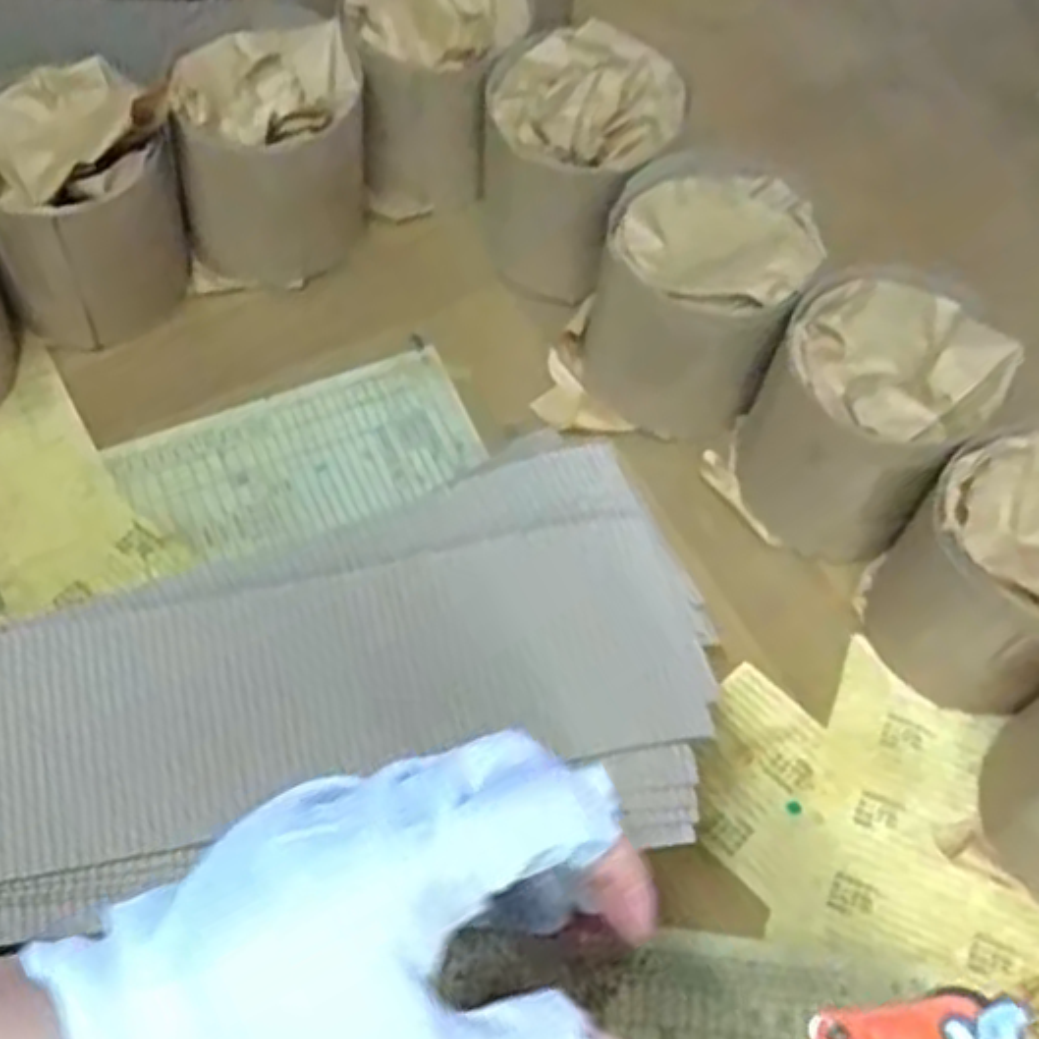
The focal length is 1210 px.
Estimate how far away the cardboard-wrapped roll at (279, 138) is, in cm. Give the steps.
Opposite edges: (267, 28), (267, 288)
Physical size ≈ 13.5 cm
Apparent size = 288 − 28 = 260 px
Depth = focal length × physical size / apparent size = 1210 × 13.5 / 260 = 62.8 cm
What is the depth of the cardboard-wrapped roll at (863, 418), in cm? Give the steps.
Opposite edges: (946, 294), (772, 545)
Physical size ≈ 14.3 cm
Apparent size = √((946 − 772)² + (545 − 294)²) = 305 px
Depth = focal length × physical size / apparent size = 1210 × 14.3 / 305 = 56.7 cm
